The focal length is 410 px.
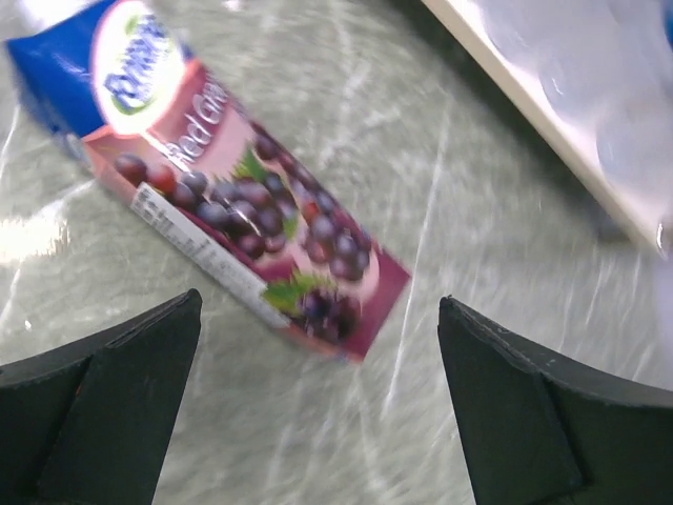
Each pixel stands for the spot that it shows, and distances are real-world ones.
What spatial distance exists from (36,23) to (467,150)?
343mm

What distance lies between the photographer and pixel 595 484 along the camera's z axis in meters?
0.063

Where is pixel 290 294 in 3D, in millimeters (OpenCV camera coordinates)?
(-24, 21, 221)

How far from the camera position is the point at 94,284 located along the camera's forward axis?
229mm

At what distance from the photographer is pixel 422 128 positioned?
37.2cm

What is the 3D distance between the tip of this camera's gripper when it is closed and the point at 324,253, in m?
0.079

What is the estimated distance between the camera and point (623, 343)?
52.6cm

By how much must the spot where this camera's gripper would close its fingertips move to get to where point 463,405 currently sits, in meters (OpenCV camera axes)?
(0.043, 0.026, -0.029)

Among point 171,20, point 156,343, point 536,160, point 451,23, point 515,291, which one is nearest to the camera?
point 156,343

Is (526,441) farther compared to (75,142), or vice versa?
(75,142)

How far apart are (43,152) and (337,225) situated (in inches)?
6.51

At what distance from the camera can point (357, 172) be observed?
1.081 ft

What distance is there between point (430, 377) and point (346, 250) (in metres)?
0.175

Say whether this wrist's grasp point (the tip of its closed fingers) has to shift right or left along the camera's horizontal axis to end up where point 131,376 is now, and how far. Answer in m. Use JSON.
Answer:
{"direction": "left", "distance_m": 0.044}

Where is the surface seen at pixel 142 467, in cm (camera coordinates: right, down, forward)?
(-5.0, 5.5, 10.6)

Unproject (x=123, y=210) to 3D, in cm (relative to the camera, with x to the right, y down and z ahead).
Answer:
(-12.4, -2.6, 24.0)

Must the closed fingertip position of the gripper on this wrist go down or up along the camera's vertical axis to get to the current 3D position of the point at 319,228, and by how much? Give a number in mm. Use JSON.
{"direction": "up", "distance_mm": 32}

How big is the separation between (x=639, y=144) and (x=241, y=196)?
0.473m

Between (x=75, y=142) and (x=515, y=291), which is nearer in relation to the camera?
(x=75, y=142)

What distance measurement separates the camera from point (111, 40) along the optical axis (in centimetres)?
18.2

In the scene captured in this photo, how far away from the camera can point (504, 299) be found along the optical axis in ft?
1.346

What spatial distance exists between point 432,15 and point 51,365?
428mm

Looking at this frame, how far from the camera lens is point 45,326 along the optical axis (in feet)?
0.708

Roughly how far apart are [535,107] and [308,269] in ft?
0.902

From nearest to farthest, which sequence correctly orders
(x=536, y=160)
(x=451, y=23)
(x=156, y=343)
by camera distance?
(x=156, y=343) → (x=451, y=23) → (x=536, y=160)

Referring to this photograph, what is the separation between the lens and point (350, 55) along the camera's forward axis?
33.7 cm
